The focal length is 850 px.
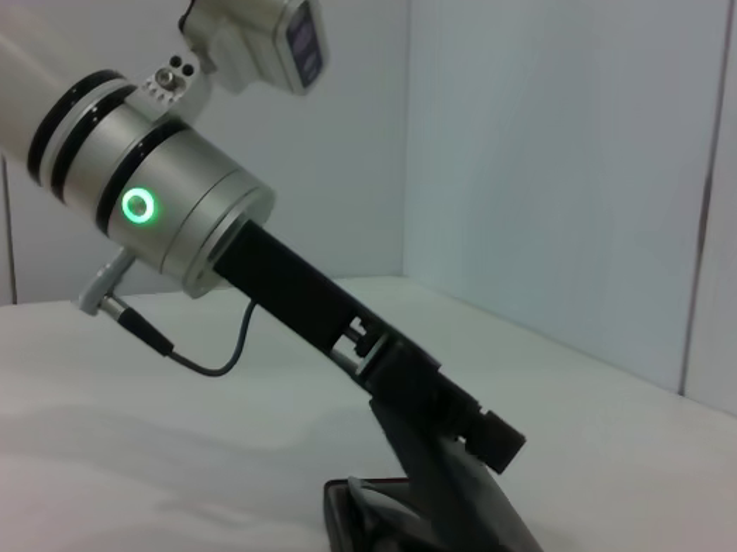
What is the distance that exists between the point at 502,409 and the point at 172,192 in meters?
0.331

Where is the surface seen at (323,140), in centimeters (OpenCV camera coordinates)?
(-4.8, -14.6, 92.0)

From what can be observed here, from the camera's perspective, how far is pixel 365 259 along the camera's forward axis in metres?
0.976

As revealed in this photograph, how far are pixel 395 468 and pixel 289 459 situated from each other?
0.063m

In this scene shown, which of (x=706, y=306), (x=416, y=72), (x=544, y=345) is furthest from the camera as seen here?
(x=416, y=72)

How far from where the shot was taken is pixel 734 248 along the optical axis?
574 millimetres

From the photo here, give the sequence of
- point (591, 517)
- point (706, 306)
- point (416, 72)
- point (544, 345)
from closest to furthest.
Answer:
point (591, 517), point (706, 306), point (544, 345), point (416, 72)

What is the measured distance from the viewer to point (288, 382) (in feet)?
2.058

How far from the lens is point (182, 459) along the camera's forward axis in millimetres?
496

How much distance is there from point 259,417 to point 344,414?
5.6 cm

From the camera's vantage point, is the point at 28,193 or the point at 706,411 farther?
the point at 28,193

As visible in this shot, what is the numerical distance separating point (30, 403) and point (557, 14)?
1.650 ft

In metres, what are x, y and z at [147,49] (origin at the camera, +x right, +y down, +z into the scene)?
(-0.209, -0.214, 0.821)

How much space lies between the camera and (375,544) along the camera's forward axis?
0.385 m

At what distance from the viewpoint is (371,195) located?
0.959m

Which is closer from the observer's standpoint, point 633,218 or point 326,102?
point 633,218

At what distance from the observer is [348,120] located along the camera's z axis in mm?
926

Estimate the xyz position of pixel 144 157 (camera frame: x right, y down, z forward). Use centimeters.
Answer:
(-8.9, -4.7, 34.4)

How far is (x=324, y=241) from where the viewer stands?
95.0cm

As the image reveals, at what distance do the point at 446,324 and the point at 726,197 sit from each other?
0.294 m

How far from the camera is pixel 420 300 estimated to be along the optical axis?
0.881 metres

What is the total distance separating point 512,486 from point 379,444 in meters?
0.089

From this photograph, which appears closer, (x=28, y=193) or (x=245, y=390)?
(x=245, y=390)
